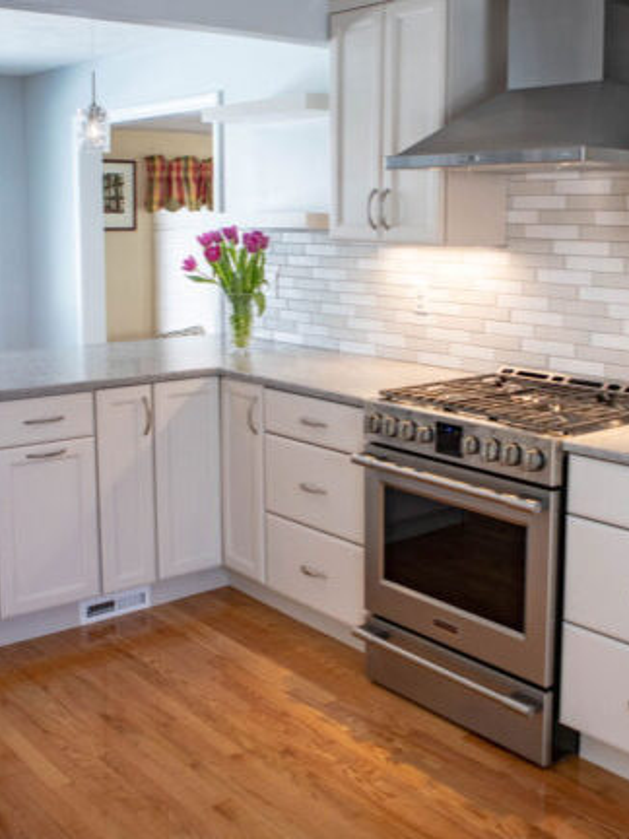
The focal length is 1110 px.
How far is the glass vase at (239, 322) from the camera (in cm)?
462.1
